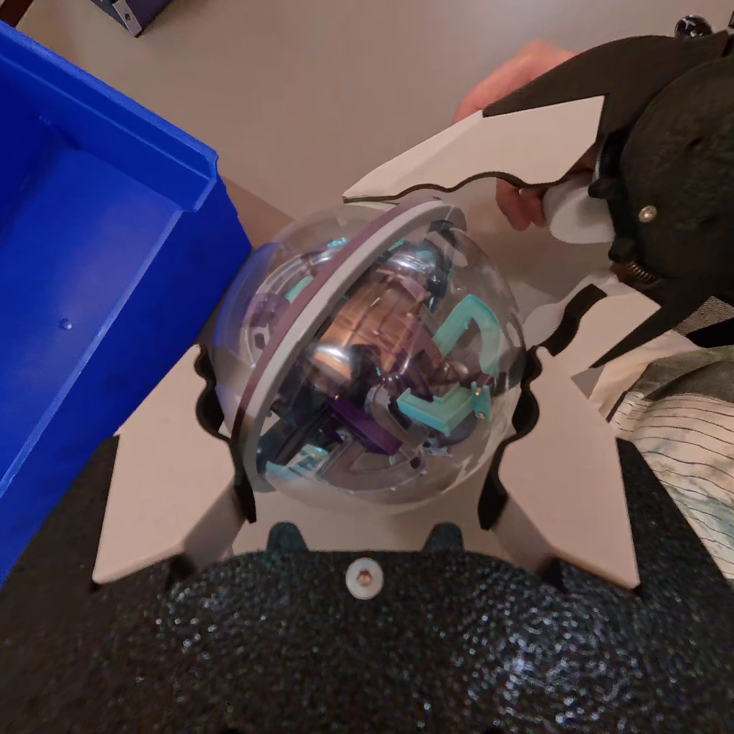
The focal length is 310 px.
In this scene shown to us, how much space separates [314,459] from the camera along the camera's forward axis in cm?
10.9

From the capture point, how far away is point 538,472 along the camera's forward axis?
72 millimetres

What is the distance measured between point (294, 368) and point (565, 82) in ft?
0.447

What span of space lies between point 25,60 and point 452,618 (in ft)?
1.033

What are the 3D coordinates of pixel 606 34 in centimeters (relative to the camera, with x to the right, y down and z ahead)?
(21.6, -30.1, 27.9)

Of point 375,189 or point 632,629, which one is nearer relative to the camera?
point 632,629

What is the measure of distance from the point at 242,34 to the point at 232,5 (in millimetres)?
28

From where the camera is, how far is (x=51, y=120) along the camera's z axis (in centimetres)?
23.5

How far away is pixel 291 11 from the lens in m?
0.271

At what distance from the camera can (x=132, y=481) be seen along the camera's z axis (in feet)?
0.228

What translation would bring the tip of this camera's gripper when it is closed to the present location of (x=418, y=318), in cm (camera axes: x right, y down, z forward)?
(1.8, -0.3, -4.4)

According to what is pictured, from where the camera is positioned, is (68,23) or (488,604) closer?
(488,604)

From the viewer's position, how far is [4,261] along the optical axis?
9.82 inches

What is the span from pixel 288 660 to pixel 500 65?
408 millimetres

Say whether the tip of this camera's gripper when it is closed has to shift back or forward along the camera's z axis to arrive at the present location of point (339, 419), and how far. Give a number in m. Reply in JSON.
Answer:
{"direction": "back", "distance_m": 0.048}

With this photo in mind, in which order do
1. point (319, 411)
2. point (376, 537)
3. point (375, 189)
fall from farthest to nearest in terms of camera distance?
point (376, 537), point (375, 189), point (319, 411)

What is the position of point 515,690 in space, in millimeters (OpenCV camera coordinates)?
(19, 42, 40)

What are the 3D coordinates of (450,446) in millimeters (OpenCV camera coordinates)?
(33, 31, 121)

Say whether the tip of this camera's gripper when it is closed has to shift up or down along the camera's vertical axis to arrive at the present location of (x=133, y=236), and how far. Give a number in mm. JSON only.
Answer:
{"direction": "up", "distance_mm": 93}

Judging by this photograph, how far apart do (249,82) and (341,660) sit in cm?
37.6

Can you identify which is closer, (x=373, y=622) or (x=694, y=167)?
(x=373, y=622)

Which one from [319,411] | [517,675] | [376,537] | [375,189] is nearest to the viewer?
[517,675]

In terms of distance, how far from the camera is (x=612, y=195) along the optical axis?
0.407ft

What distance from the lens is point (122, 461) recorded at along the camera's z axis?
0.074 meters

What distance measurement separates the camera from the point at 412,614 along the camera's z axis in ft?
0.151

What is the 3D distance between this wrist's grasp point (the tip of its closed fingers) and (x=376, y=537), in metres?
0.179

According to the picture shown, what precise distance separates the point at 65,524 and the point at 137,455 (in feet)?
0.058
